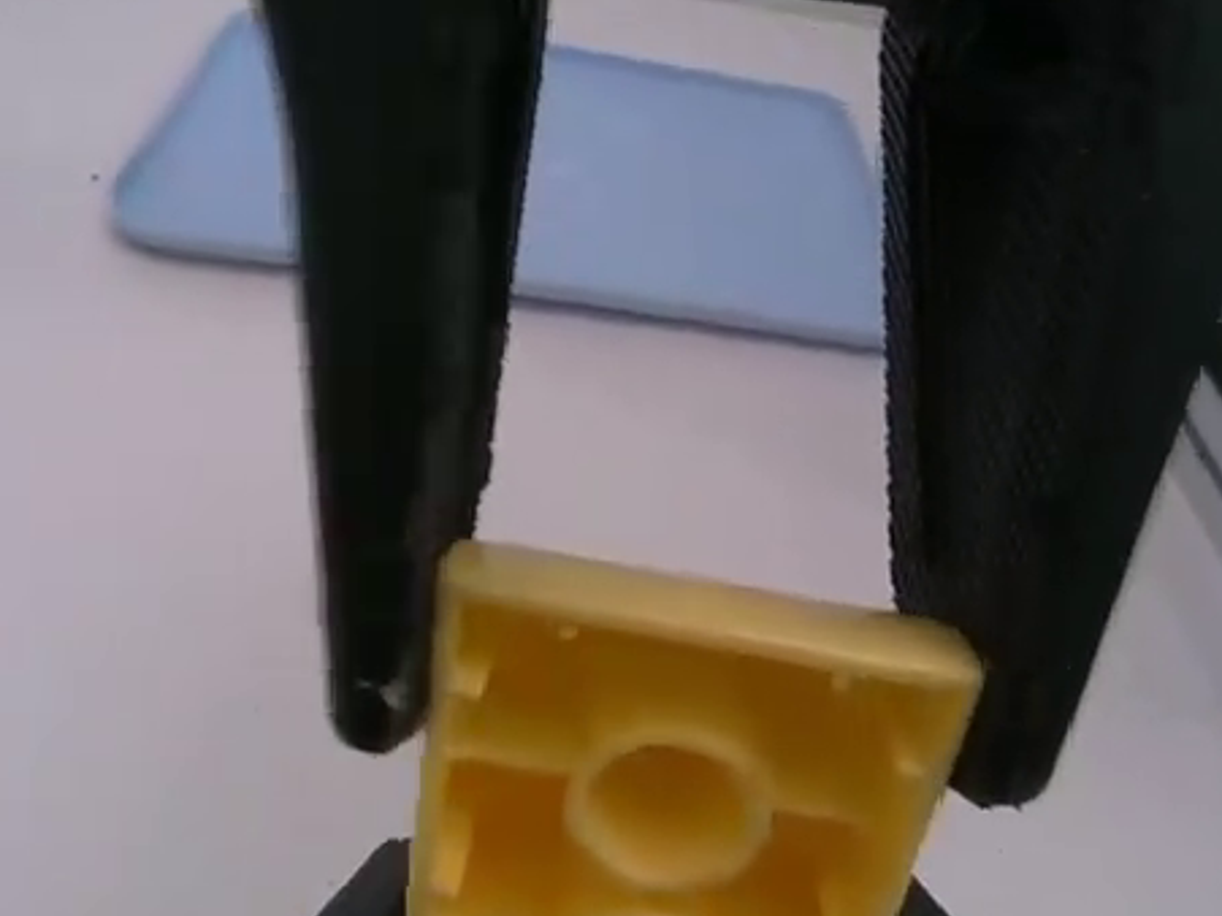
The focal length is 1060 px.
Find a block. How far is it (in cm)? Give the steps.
Pixel: (681, 779)
Endpoints: (418, 830), (904, 896)
Apparent size = sqrt((904 - 418)^2 + (896 - 830)^2) = 490 px
True size ≈ 3.1 cm
Distance = focal length * true size / apparent size = 1060 * 3.1 / 490 = 6.7 cm
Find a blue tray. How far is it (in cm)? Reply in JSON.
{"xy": [692, 196], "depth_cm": 57.8}
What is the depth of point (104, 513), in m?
0.355
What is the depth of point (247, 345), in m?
0.431
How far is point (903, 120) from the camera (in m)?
0.100
